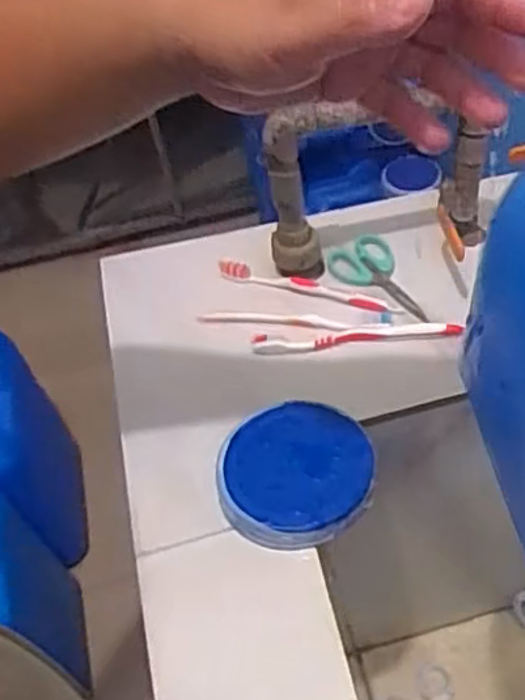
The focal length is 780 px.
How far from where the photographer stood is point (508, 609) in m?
0.906

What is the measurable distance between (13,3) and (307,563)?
381mm

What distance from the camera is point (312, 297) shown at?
73.2cm

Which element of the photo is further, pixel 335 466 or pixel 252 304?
pixel 252 304

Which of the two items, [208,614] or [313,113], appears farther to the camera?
[313,113]

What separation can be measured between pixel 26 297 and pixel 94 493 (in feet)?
2.058

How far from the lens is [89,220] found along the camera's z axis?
219.0 cm

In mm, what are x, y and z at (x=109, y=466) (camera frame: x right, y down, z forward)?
(-317, 256, 1736)

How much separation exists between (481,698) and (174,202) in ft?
5.187

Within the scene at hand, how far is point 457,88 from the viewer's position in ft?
1.279

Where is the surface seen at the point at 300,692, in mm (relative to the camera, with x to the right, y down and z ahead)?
(25, 225, 495)

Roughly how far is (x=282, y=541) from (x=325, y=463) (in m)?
0.066

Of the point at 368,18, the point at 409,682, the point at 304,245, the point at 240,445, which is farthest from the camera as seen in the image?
the point at 409,682

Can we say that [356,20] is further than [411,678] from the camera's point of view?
No

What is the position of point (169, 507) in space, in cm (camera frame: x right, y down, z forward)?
(-7.0, 12.5, 62.3)

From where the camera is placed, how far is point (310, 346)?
0.697 metres

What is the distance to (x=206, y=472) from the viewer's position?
62.7 centimetres

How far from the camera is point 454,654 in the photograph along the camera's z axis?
2.880 ft

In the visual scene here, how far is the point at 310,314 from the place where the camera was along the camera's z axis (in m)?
0.717

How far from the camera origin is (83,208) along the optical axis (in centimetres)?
223.8

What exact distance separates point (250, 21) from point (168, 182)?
1.857 metres

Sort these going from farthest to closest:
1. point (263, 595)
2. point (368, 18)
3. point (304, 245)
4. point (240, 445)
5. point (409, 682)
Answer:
point (409, 682)
point (304, 245)
point (240, 445)
point (263, 595)
point (368, 18)

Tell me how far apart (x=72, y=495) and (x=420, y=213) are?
3.697ft
